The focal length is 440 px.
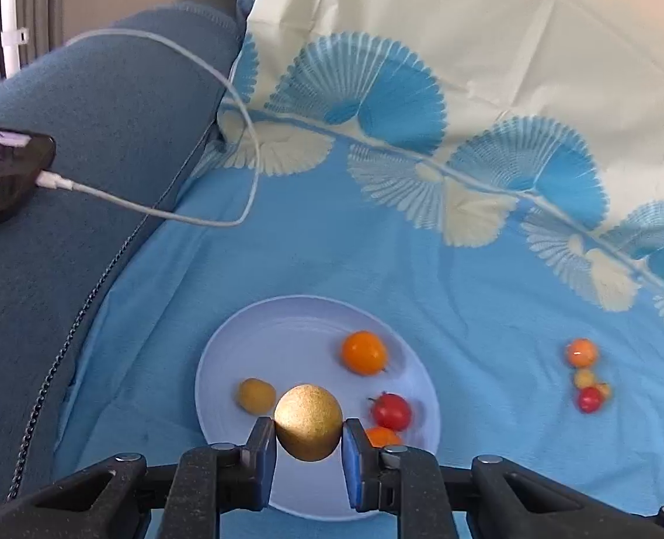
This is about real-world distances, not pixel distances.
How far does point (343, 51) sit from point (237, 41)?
0.469 feet

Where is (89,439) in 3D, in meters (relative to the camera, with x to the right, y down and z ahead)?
(-0.169, 0.114, 0.250)

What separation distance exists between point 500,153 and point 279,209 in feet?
1.131

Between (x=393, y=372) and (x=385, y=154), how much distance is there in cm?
35.7

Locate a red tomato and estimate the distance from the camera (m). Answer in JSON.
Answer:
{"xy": [390, 410], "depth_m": 0.318}

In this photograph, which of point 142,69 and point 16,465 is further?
point 142,69

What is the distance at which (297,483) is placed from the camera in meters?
0.273

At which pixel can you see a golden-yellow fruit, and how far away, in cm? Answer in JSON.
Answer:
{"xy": [308, 423], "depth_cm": 13.0}

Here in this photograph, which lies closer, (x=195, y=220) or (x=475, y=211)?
(x=195, y=220)

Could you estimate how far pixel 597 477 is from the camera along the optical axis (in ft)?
1.130

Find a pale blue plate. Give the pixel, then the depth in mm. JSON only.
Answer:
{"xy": [264, 330], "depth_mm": 351}

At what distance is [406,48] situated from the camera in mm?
533

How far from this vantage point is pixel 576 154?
583 millimetres

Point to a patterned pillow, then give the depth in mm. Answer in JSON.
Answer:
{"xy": [498, 50], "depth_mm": 522}

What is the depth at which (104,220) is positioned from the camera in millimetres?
290

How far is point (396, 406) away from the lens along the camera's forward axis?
0.322 metres

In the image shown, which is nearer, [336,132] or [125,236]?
[125,236]

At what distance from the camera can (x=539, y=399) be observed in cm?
39.8

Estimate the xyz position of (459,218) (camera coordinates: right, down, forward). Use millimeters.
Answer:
(171, -71, 565)

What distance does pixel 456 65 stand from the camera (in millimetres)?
541

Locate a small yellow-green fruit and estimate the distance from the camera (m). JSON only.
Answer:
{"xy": [256, 394], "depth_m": 0.299}

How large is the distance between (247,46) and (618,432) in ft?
2.182

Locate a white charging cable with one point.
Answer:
(191,219)
